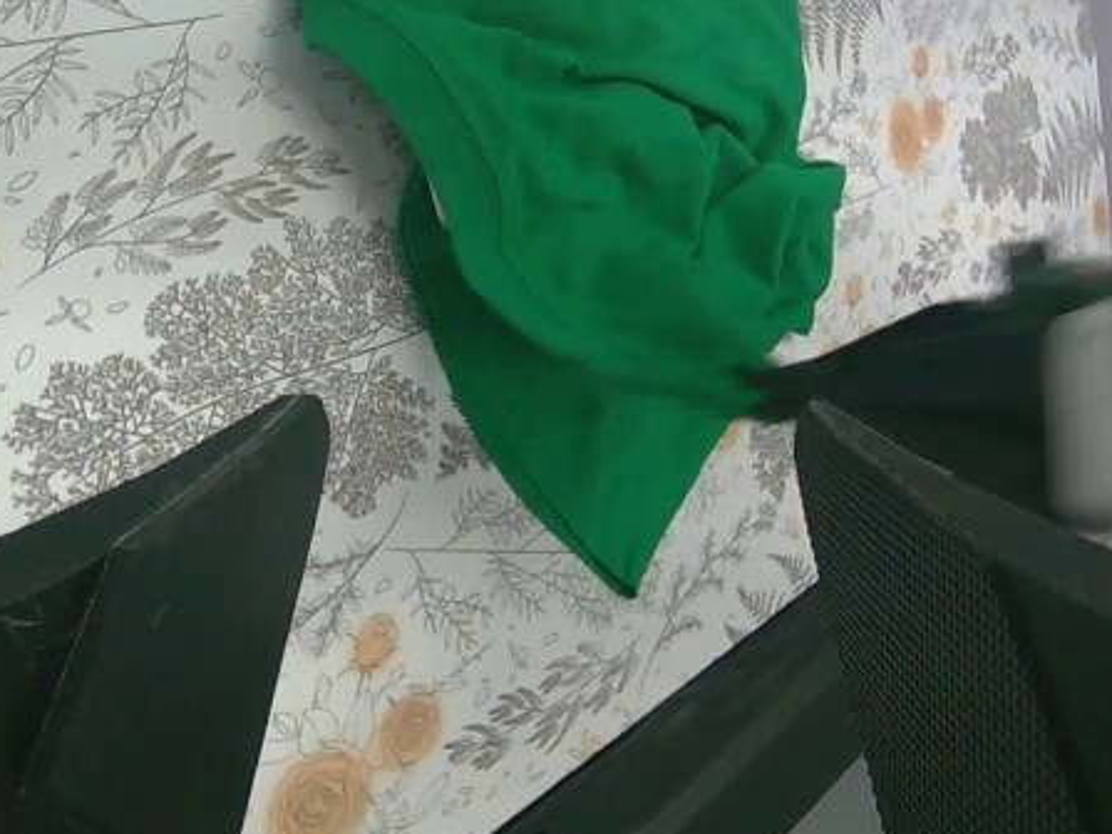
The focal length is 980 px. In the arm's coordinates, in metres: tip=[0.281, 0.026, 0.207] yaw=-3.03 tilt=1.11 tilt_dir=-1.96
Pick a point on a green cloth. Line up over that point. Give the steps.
Green cloth: pixel (577, 33)
Spot straight below the gripper: (107, 376)
Gap right in the picture ≈ 0.152 m
Gap up in the picture ≈ 0.126 m
Picture right, in the arm's axes = (cos(yaw), sin(yaw)) = (cos(-3.03), sin(-3.03)) = (-0.994, -0.111)
Picture up, in the arm's axes = (-sin(yaw), cos(yaw)) = (0.111, -0.994)
Move = gap right × picture right + gap up × picture up = 0.152 × (-0.994, -0.111) + 0.126 × (0.111, -0.994) = (-0.137, -0.142) m
Goal = tip + move = (0.281, 0.026) + (-0.137, -0.142) = (0.144, -0.116) m
Length of the move = √((-0.137)² + (-0.142)²) = 0.197 m
Lined up before the move (within 0.02 m)? 0.197 ≥ 0.02, so no
